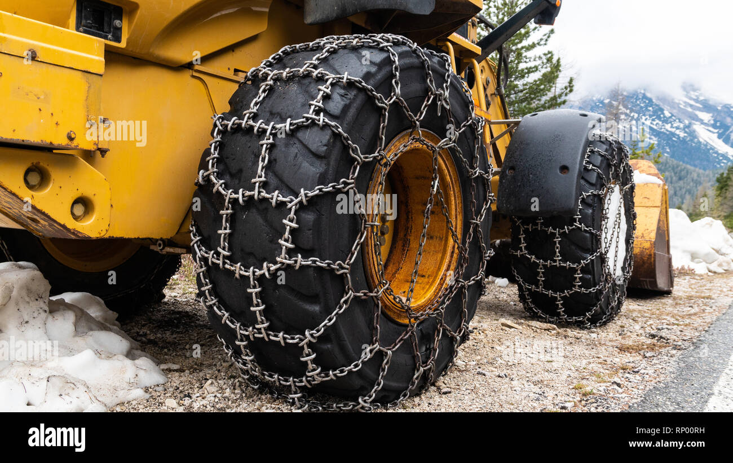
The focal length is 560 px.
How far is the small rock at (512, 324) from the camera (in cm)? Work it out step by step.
Edge pixels: (499, 321), (522, 328)
Physical span ~ 15.8 cm
Span in pixels = sqrt((522 - 499)**2 + (328 - 321)**2) = 24 px
Depth = focal length * physical span / span in pixels = 560 * 15.8 / 24 = 368.7 cm
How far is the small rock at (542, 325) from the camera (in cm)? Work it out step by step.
Edge pixels: (526, 323), (557, 328)
Physical span ~ 21.6 cm
Span in pixels = sqrt((557 - 526)**2 + (328 - 323)**2) = 31 px
Depth = focal length * physical span / span in pixels = 560 * 21.6 / 31 = 390.2 cm
